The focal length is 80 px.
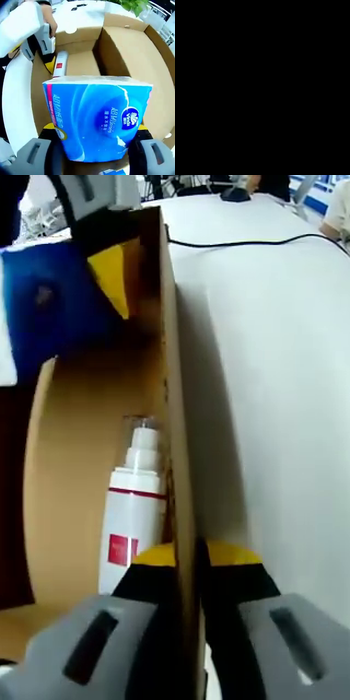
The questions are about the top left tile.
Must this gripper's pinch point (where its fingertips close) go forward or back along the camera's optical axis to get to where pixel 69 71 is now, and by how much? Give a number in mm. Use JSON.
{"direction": "forward", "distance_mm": 76}

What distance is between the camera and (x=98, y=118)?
53mm

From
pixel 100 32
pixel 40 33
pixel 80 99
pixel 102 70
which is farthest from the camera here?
pixel 102 70

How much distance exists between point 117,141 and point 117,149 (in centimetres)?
1.7

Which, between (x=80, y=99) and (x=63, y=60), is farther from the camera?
(x=63, y=60)

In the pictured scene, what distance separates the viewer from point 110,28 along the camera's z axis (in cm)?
14.1

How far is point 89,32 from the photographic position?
5.99 inches

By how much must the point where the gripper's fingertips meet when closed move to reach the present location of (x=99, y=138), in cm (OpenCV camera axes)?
(-0.9, -1.2, -6.8)

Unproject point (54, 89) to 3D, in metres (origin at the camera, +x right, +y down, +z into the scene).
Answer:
(-0.023, 0.002, 0.051)

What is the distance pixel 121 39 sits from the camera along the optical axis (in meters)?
0.130

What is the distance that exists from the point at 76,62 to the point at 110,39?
11.4 cm

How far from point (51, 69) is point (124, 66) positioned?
0.533ft

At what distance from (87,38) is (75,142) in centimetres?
21.1

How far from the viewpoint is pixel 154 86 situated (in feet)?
0.337

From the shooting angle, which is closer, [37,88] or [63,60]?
[37,88]

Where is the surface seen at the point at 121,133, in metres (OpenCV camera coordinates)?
(0.029, 0.039, 0.053)

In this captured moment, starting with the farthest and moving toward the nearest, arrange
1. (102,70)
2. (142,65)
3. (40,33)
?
(102,70) > (142,65) > (40,33)

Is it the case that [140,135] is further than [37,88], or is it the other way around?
[37,88]

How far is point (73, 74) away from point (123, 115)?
17.2cm

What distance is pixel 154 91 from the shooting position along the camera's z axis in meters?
0.100

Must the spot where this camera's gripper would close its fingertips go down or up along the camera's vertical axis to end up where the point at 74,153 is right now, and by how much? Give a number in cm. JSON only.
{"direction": "down", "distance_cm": 2.0}

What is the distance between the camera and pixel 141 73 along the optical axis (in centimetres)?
10.8

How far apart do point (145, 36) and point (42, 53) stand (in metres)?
0.285

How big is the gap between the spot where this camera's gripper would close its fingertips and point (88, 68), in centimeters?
13.6

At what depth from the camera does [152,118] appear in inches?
3.42

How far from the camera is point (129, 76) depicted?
0.109 metres

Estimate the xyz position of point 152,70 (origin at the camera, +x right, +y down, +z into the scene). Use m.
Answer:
(0.131, -0.035, 0.112)
